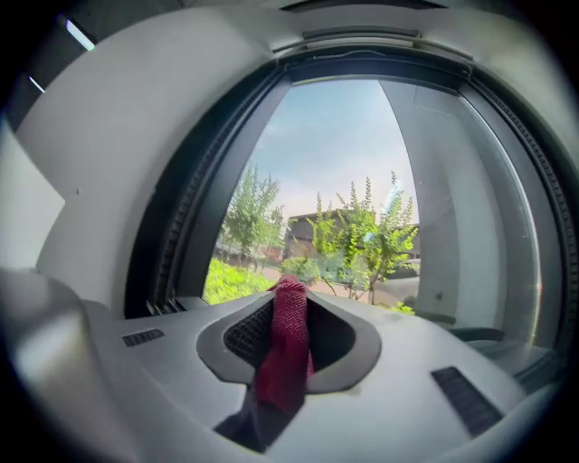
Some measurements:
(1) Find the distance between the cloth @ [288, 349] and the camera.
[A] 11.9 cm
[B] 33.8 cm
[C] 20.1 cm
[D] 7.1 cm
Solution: D
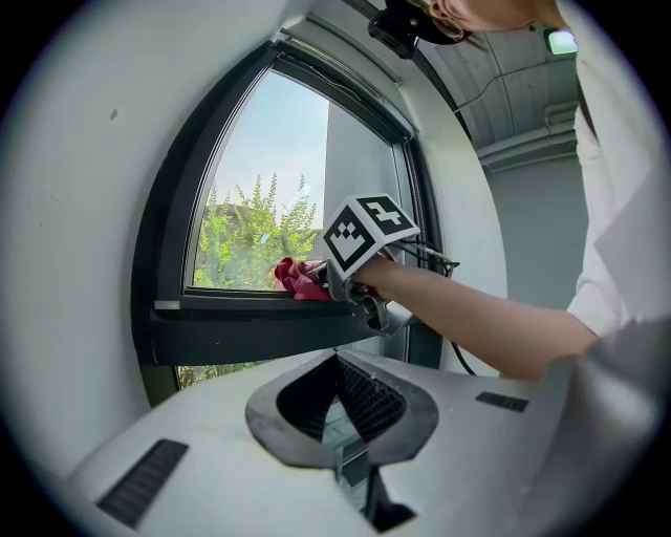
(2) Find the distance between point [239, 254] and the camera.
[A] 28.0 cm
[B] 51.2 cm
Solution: A
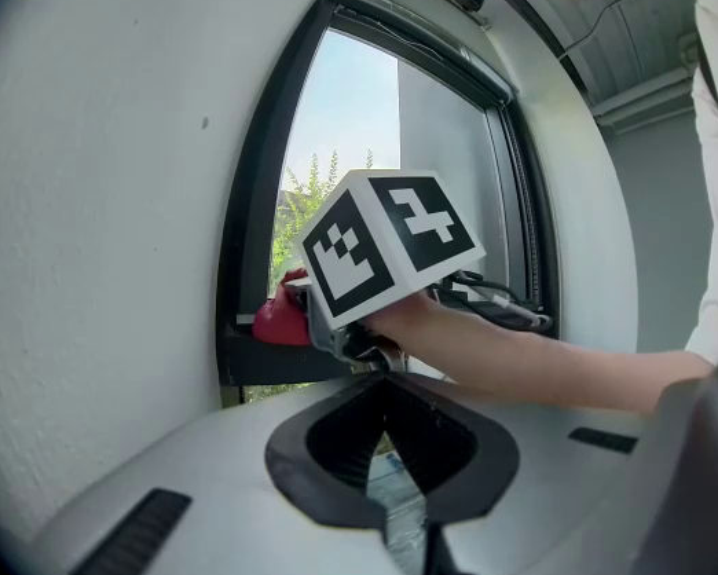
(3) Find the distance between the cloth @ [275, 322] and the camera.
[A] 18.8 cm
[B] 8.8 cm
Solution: A
